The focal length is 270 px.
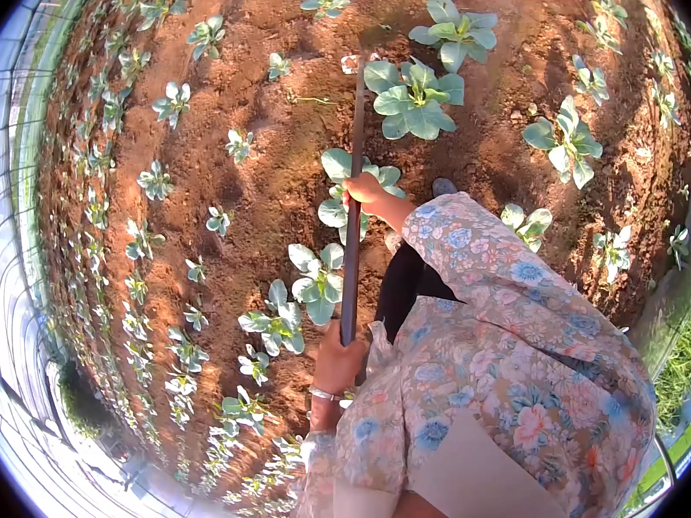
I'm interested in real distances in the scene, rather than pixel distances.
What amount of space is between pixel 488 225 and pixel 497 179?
0.94 m

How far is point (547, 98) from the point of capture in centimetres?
75.5

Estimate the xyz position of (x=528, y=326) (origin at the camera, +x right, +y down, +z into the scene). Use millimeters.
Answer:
(160, 61, 186)

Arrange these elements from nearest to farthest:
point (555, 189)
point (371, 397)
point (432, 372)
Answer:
1. point (432, 372)
2. point (371, 397)
3. point (555, 189)

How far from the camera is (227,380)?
5.946ft

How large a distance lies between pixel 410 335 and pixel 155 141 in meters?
1.86

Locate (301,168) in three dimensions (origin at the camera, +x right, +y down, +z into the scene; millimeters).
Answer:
(-218, -443, 1231)

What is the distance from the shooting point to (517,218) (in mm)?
879

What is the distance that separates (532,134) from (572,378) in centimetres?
110.8

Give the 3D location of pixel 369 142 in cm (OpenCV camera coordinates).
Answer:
(10.5, -49.9, 105.4)

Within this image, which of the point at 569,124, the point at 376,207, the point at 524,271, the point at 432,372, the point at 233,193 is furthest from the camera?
the point at 233,193

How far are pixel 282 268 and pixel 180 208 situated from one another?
79.0 cm

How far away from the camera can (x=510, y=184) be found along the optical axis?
3.217 ft

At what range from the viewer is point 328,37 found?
88.6cm

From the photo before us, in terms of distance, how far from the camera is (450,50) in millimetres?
720

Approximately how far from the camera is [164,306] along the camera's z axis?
1.70 m

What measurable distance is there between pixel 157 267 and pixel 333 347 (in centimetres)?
180.9

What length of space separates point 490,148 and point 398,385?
44.50 inches

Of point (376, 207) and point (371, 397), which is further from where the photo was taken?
point (376, 207)

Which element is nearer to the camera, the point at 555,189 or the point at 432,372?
the point at 432,372

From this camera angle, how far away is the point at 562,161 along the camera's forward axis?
71.7cm

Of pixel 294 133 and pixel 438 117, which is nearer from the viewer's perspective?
pixel 438 117

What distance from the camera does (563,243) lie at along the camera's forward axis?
1003 mm
